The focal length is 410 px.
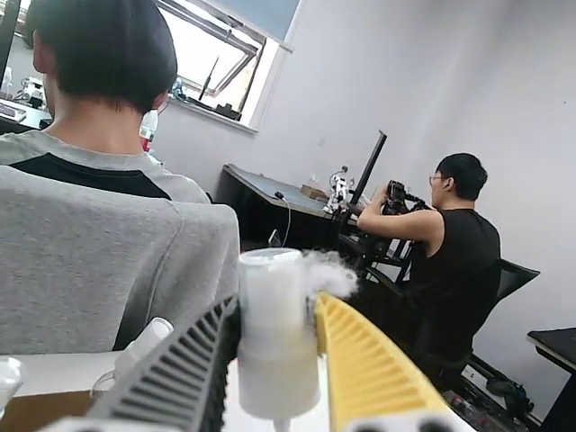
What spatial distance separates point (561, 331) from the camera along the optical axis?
1.535 m

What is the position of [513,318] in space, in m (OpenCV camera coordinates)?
(1.355, 0.613, 2.464)

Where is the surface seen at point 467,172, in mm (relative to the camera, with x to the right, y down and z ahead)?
(710, -176, 1621)

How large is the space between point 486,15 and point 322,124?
55.04 inches

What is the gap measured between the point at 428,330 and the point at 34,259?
1549 mm

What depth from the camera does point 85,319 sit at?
43.6 centimetres

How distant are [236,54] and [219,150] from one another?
539mm

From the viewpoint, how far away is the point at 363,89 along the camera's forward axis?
2.731 meters

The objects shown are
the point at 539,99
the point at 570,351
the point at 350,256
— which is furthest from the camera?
the point at 539,99

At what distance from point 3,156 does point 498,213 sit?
2701mm

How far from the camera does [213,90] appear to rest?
89.06 inches

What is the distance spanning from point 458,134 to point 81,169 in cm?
281.2

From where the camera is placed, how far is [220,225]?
521 mm

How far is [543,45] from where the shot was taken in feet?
8.211

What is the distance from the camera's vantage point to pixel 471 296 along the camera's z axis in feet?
5.184

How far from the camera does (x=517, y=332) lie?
243.6 centimetres

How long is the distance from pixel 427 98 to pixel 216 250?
2887 mm

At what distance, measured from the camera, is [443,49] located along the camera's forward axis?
114.93 inches

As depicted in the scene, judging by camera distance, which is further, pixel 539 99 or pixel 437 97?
pixel 437 97

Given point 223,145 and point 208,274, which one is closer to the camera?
point 208,274

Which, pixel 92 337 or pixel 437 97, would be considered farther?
pixel 437 97

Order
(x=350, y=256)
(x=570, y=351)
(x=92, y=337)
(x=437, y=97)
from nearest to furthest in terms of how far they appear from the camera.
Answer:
(x=92, y=337) → (x=570, y=351) → (x=350, y=256) → (x=437, y=97)

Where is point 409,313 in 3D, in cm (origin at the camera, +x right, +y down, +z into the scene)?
(50.0, 40.1, 168.4)
